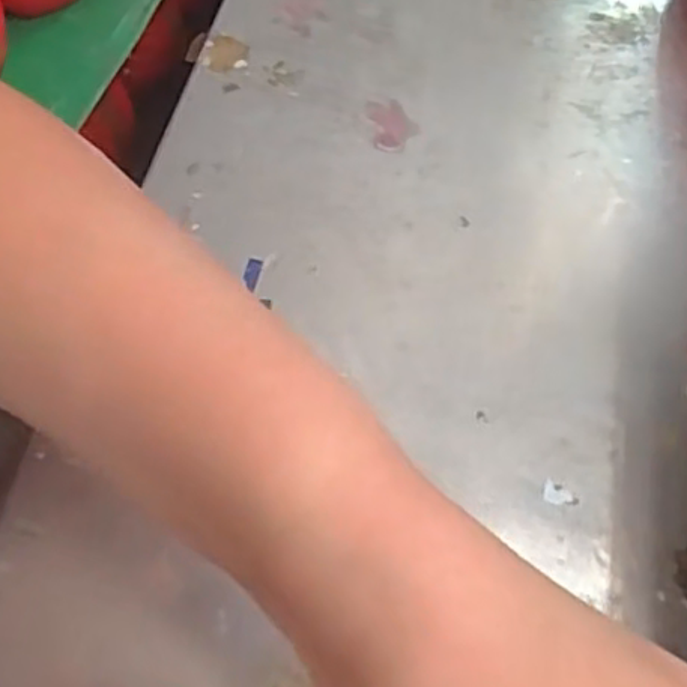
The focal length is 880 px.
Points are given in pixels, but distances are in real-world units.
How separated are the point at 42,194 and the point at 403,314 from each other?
219mm

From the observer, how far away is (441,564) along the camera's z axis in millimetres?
200

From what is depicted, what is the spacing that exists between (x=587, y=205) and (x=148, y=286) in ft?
1.041

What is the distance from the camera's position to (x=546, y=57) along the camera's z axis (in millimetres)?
546

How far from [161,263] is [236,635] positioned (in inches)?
6.87

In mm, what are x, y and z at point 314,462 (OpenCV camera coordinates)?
(-7, 26, 214)

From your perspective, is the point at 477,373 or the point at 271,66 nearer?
the point at 477,373

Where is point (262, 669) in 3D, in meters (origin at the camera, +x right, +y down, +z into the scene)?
(-0.031, 0.118, 0.361)

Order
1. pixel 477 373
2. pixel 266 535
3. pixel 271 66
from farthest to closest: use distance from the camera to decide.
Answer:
pixel 271 66
pixel 477 373
pixel 266 535

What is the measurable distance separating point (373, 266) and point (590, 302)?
0.367 ft

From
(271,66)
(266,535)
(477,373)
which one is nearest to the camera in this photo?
(266,535)

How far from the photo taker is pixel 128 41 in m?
0.783

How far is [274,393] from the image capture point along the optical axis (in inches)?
8.92

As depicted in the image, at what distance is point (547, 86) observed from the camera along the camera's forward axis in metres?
0.533

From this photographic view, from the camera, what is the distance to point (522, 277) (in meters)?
0.459

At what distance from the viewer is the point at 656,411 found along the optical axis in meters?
0.432

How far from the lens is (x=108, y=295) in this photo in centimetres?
24.1

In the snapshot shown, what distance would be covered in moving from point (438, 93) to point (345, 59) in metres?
0.062

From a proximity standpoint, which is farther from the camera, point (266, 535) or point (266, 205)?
point (266, 205)

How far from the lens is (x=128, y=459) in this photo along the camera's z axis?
25.1 cm

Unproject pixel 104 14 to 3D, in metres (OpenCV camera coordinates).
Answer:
(-0.223, -0.305, 0.770)

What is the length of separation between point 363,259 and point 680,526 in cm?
18.7
